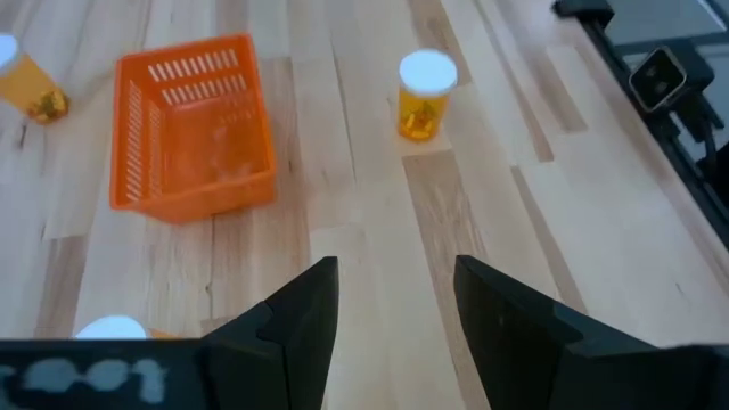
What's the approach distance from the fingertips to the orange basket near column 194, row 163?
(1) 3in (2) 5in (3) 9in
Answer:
3
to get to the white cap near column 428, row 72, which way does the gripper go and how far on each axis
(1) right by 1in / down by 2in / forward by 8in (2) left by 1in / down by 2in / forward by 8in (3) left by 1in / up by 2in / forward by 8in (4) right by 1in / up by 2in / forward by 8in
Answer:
4
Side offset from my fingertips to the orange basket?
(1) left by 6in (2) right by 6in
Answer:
1
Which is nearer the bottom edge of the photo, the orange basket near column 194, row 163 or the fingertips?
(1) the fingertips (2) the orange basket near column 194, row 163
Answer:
1
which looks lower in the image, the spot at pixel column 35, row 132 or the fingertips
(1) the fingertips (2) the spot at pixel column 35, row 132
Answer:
1
